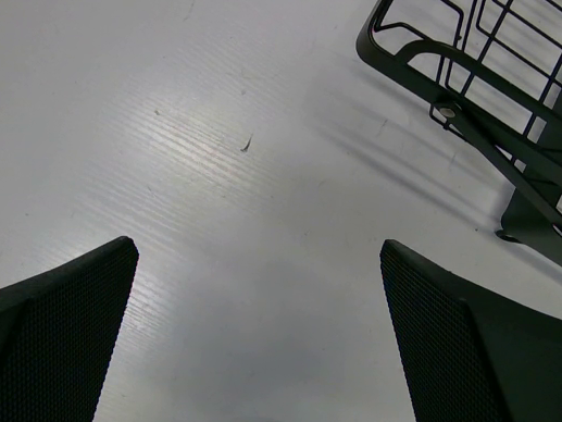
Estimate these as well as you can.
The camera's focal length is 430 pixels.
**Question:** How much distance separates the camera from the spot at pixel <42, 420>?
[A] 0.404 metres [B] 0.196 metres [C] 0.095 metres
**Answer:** C

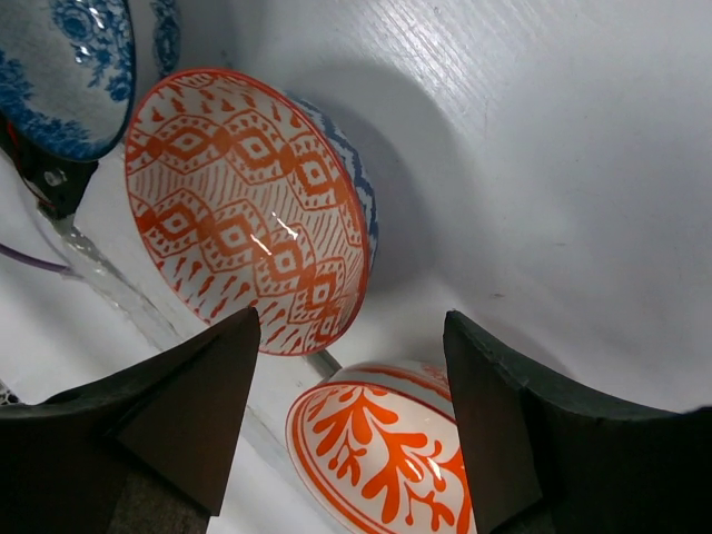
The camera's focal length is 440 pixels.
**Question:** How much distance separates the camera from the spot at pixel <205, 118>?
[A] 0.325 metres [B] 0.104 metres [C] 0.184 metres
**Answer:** C

